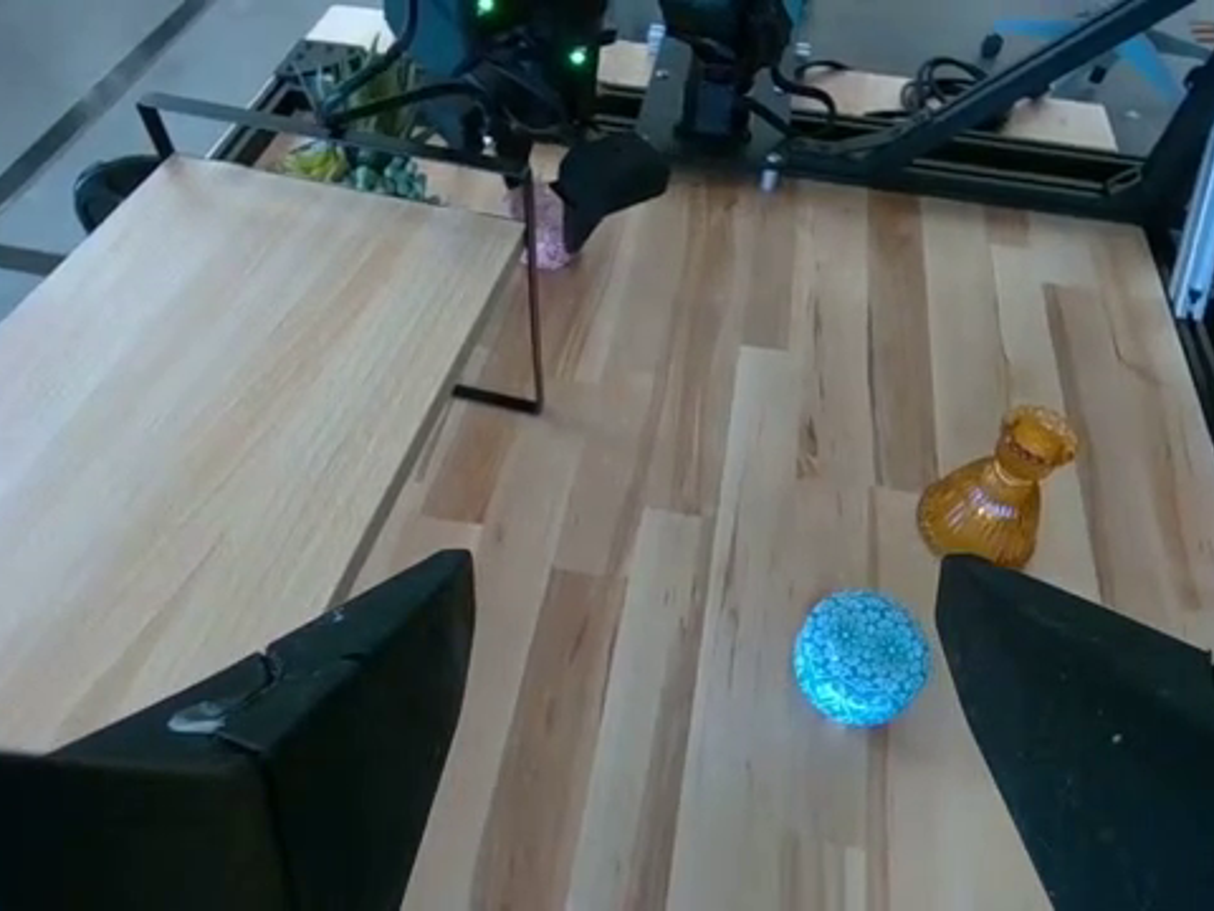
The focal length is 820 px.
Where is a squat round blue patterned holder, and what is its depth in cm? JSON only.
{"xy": [863, 644], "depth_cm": 40.1}
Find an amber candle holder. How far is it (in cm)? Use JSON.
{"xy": [980, 502], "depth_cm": 46.4}
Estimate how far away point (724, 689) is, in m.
0.427
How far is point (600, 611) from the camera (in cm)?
45.0
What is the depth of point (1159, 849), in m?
0.069
